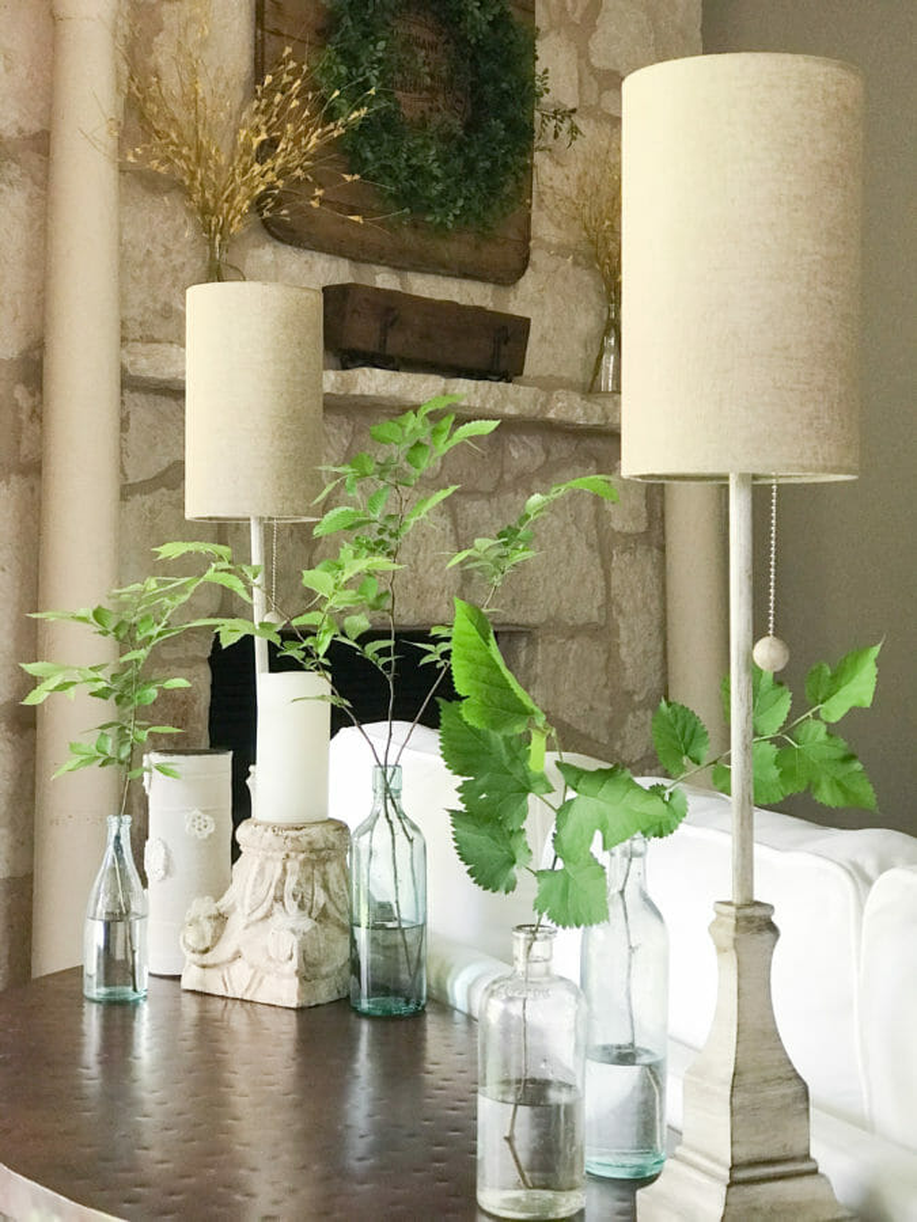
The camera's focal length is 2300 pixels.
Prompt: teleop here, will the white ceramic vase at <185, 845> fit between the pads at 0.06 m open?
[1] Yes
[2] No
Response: 2

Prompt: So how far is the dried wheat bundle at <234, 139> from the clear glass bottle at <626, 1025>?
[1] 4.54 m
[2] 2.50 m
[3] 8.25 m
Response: 2

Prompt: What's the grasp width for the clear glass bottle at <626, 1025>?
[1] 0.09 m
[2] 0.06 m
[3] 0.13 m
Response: 2

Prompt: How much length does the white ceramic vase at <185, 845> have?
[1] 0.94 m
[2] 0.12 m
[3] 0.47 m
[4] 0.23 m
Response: 4

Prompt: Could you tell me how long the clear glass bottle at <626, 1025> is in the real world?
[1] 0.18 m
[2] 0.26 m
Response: 2

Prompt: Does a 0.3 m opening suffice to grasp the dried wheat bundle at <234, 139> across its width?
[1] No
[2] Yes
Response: 1

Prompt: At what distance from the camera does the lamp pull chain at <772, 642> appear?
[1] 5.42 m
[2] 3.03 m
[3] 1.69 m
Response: 3

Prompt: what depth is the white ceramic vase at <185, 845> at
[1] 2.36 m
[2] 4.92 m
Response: 1

